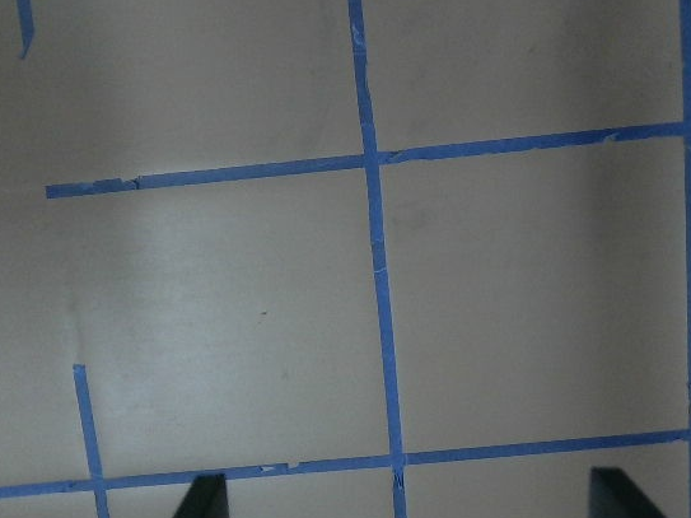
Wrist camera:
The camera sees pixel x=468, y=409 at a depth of 47 cm.
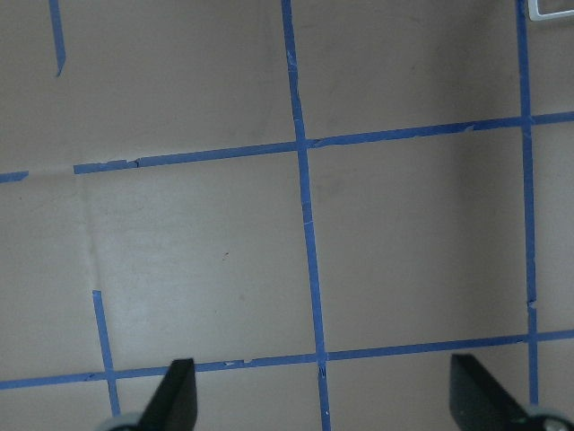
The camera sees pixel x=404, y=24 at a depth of 43 cm.
